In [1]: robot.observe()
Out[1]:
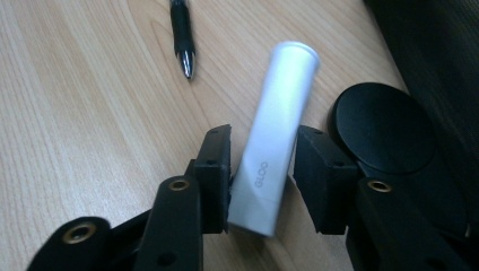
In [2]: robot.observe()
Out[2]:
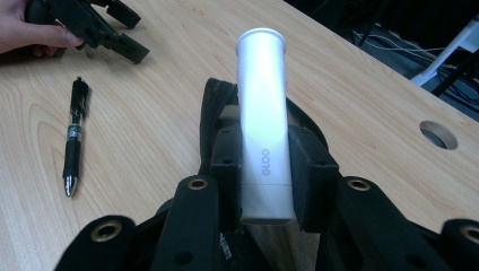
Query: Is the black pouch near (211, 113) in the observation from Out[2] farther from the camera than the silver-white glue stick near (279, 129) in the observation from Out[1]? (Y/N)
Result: Y
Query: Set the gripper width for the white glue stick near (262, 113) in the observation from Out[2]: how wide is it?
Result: roughly 0.8in
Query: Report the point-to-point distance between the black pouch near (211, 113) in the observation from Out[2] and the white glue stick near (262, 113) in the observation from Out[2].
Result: roughly 3.4in
